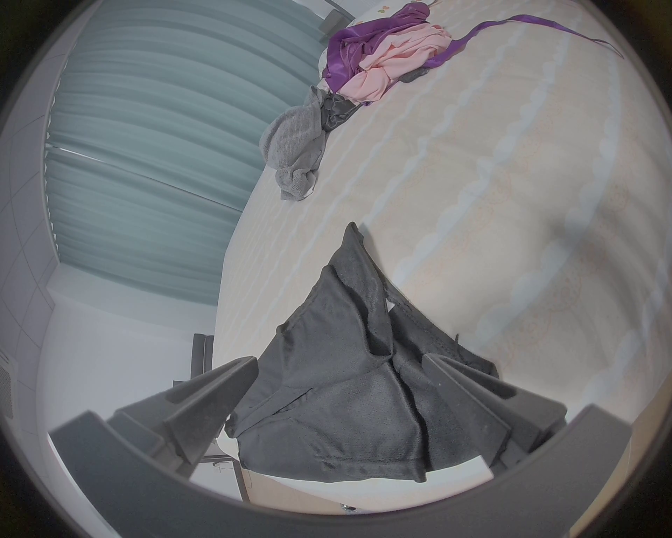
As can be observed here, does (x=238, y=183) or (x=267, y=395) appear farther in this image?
(x=238, y=183)

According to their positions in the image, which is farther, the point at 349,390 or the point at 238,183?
the point at 238,183

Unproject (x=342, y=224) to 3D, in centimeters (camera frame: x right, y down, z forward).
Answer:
(0.8, -5.8, 23.2)

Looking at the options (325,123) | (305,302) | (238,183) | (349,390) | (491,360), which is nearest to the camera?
(491,360)

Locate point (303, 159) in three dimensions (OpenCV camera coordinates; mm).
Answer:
(-66, -225, 336)

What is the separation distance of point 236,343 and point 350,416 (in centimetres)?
49.3

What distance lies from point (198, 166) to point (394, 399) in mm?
1792

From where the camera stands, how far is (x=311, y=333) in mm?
202

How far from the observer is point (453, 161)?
130mm

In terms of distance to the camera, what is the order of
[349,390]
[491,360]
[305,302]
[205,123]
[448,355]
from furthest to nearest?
[205,123]
[305,302]
[349,390]
[448,355]
[491,360]

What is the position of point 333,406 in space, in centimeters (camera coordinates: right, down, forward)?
(-0.2, 13.3, 15.1)

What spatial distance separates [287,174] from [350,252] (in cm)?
24.1

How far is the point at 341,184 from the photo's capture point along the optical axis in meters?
0.260

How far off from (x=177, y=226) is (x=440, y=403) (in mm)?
2115

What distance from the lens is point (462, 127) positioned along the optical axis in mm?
125

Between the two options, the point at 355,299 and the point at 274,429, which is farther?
the point at 274,429

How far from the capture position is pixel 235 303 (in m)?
0.619

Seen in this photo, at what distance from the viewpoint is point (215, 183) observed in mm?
1279

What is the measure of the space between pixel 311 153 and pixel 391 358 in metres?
0.396

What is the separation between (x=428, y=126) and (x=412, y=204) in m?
0.103

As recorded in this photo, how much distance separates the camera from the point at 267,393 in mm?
257

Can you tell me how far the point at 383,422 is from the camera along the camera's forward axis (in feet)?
0.367

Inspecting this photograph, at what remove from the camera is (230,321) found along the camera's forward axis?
63.7 cm
